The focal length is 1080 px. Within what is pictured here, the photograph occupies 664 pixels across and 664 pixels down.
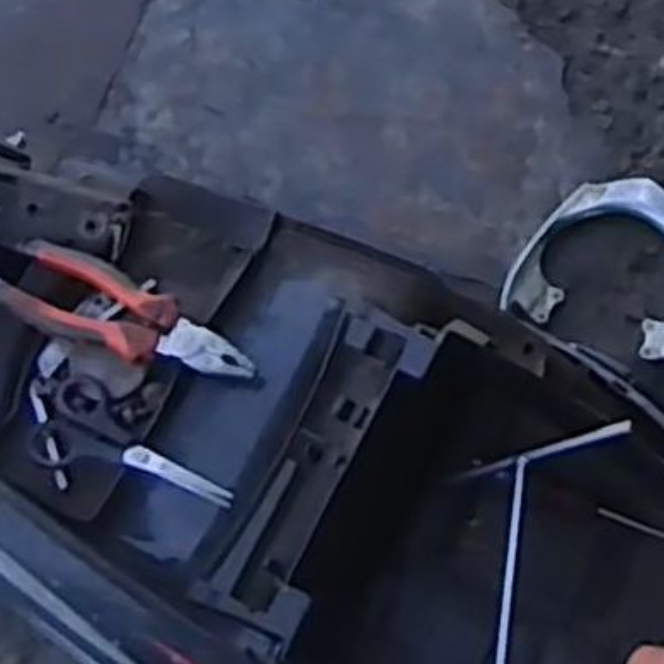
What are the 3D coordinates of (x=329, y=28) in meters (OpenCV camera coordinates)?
(-0.004, -0.457, 1.614)

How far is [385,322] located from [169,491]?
0.179 m

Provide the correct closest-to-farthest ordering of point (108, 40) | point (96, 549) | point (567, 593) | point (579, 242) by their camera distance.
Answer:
point (96, 549) < point (567, 593) < point (579, 242) < point (108, 40)

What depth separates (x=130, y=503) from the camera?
2.412ft

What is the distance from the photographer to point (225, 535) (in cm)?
72.8

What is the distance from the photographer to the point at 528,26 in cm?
157.7

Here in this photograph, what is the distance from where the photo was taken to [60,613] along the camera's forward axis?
735mm

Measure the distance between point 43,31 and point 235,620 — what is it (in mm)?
1242

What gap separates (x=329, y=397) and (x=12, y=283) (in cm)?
22.8

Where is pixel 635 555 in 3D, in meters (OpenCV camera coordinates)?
(0.240, 0.177, 0.848)

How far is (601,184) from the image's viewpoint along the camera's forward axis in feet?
4.788

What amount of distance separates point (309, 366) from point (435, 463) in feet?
0.519

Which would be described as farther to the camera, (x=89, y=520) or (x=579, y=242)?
(x=579, y=242)

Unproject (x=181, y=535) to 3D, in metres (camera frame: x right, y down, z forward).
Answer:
(-0.094, 0.129, 0.731)

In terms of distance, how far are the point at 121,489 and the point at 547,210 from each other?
2.911 ft

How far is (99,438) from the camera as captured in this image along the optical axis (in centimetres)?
74.7

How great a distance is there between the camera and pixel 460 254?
1.490 meters

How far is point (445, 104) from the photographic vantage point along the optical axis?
1.549m

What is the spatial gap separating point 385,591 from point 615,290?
752mm

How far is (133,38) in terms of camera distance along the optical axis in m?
1.665

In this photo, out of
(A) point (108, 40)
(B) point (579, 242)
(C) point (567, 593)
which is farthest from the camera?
(A) point (108, 40)

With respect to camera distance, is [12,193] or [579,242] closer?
[12,193]

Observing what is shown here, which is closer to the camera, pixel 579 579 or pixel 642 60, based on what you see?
pixel 579 579
